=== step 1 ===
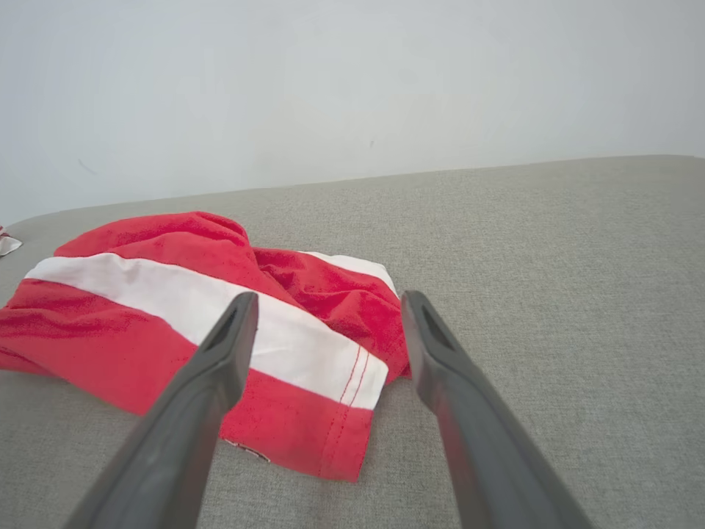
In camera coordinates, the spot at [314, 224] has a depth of 35.6 cm.
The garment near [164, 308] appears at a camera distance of 23.1 cm.
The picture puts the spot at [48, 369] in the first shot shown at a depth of 23.0 cm.
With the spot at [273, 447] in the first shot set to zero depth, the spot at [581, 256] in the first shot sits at 9.3 cm.
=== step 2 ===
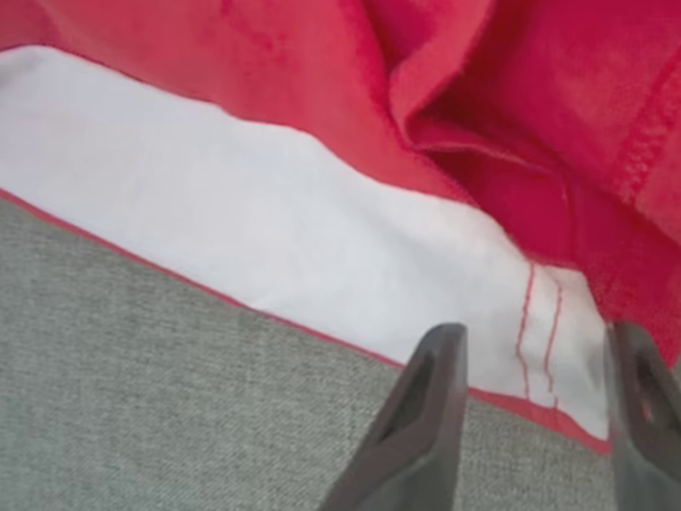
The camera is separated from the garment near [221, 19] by 13.8 cm.
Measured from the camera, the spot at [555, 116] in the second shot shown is 10.6 cm away.
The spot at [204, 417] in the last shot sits 15.9 cm from the camera.
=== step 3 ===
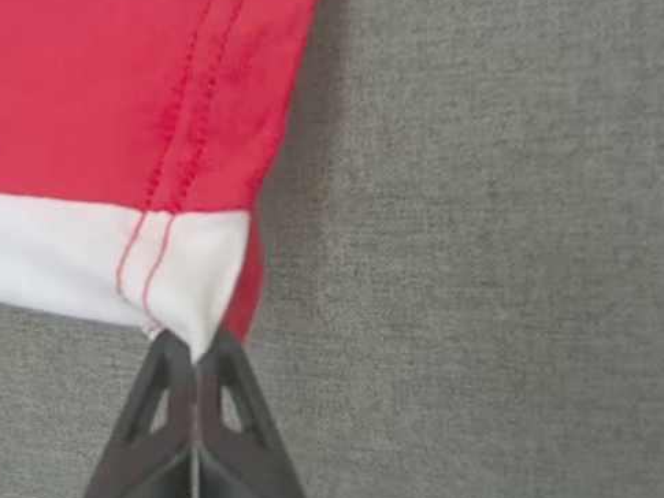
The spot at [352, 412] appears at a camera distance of 13.7 cm.
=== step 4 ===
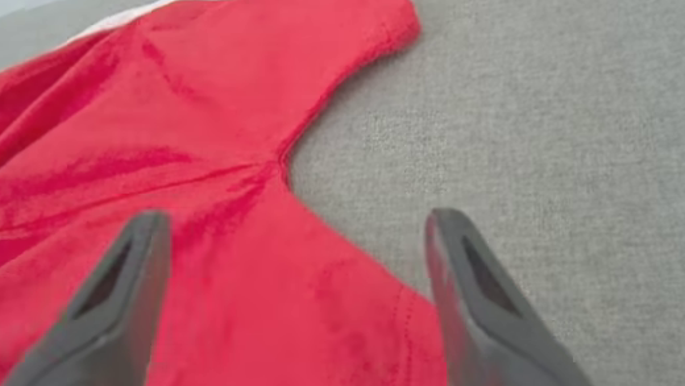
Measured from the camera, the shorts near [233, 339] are 24.6 cm away.
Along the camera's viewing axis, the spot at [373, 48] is 30.0 cm out.
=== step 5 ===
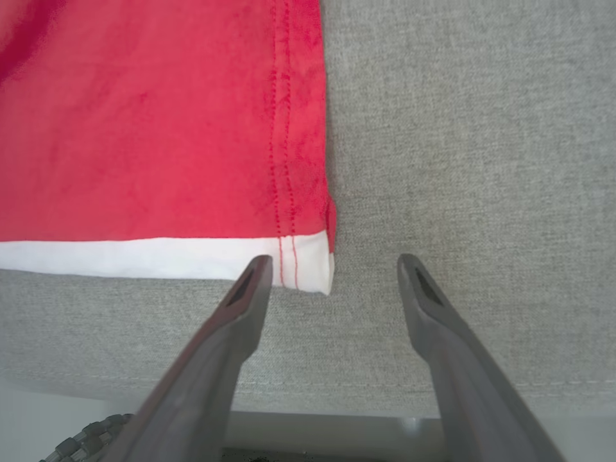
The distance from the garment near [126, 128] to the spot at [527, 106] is 15.6 cm.
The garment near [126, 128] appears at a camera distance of 14.1 cm.
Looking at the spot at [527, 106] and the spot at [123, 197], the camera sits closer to the spot at [527, 106].
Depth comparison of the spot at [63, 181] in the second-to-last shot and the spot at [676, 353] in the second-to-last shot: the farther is the spot at [63, 181] in the second-to-last shot.
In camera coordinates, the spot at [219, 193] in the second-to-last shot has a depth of 28.3 cm.
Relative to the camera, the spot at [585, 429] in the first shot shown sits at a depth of 18.1 cm.
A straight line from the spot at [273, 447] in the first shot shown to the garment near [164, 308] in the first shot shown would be 11.7 cm long.
